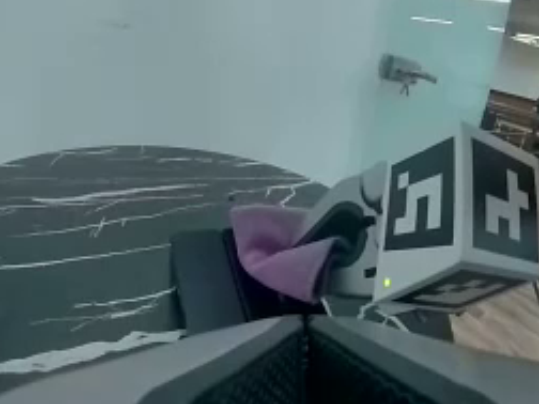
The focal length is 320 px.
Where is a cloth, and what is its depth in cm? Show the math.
Position in the image: (266, 231)
Edges: (264, 283), (292, 209)
Span in pixels = sqrt((292 - 264)^2 + (283 - 209)^2) = 79 px
Physical span: about 7.0 cm
Depth = focal length * physical span / span in pixels = 320 * 7.0 / 79 = 28.4 cm
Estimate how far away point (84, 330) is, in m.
0.253
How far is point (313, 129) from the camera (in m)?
1.017
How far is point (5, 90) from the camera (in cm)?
54.5
